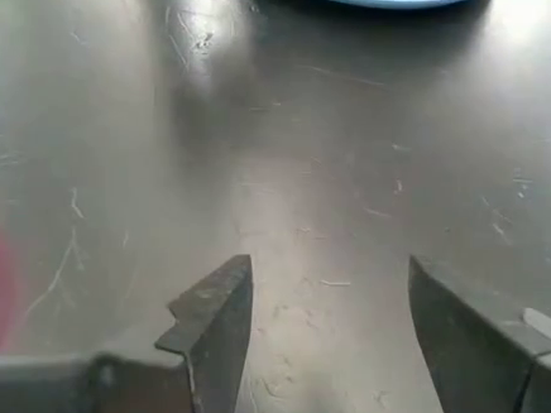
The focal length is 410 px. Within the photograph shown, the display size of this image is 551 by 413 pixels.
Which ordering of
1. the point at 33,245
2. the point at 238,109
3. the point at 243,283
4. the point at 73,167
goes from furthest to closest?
1. the point at 238,109
2. the point at 73,167
3. the point at 33,245
4. the point at 243,283

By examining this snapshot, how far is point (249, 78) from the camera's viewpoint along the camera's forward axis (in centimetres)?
28.5

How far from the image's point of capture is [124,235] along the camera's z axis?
0.711 feet

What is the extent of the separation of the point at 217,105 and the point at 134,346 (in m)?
0.226

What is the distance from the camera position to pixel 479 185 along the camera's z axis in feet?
0.794

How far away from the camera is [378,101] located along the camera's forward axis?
0.278m

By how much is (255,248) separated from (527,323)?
0.157m

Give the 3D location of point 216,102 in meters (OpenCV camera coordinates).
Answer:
(-0.038, -0.067, 0.271)

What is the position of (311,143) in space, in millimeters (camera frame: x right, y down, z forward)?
(23, -39, 256)

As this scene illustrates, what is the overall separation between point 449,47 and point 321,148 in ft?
0.493

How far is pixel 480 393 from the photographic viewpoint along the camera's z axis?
7.1 centimetres

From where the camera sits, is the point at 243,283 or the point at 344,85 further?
the point at 344,85

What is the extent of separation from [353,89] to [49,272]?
0.215 m

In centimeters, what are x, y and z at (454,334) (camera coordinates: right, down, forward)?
(3.6, 2.5, 8.0)

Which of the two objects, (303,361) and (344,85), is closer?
(303,361)

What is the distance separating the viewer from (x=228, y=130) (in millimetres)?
258

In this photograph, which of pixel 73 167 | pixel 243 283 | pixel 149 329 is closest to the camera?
pixel 149 329

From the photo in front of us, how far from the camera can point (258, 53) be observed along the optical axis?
0.300 m

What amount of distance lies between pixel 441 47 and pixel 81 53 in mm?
265

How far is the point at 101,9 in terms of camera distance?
32.2 centimetres

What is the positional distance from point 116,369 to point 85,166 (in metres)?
0.222

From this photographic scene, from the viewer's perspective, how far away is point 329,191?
0.236 m

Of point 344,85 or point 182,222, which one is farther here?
point 344,85
